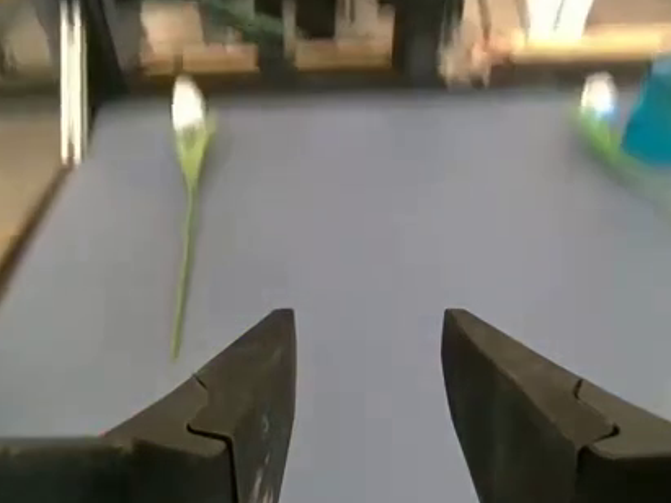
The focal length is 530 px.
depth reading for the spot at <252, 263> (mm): 410
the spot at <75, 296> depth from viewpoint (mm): 382
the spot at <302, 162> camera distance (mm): 516
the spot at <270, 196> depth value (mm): 473
